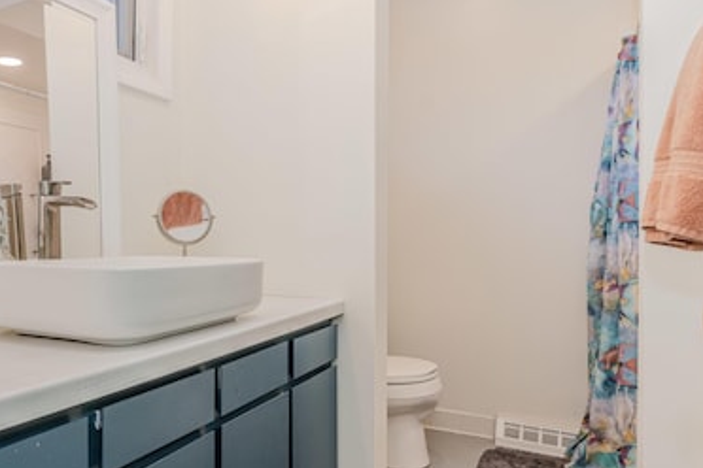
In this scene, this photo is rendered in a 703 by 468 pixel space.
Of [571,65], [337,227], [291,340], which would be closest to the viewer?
[291,340]

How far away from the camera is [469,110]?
9.51ft

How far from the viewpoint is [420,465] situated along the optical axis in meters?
2.44

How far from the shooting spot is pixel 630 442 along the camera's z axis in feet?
7.45

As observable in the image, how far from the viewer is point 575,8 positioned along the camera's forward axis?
2702 mm

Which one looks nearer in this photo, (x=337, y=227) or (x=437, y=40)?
(x=337, y=227)

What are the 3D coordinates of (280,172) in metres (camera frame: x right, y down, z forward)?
(-0.24, -0.20, 1.80)

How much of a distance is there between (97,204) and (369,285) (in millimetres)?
838

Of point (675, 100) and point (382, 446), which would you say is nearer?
point (675, 100)

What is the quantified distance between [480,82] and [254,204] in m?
1.58

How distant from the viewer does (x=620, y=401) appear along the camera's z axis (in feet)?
7.57

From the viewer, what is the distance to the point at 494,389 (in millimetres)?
2845

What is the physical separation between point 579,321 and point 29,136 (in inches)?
95.4

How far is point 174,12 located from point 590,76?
1902mm

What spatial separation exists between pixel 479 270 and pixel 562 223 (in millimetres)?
455

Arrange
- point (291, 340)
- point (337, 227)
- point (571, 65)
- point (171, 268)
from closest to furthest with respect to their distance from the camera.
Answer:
point (171, 268) < point (291, 340) < point (337, 227) < point (571, 65)

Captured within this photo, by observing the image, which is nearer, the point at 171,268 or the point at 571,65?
the point at 171,268

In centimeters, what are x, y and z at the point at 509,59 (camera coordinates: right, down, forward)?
(77, -87, 282)

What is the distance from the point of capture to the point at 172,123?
74.7 inches

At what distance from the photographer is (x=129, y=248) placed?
1704mm

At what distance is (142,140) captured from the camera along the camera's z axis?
176cm

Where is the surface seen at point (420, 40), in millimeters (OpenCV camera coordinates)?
(357, -1031, 2995)

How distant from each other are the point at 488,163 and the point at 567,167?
1.21 feet
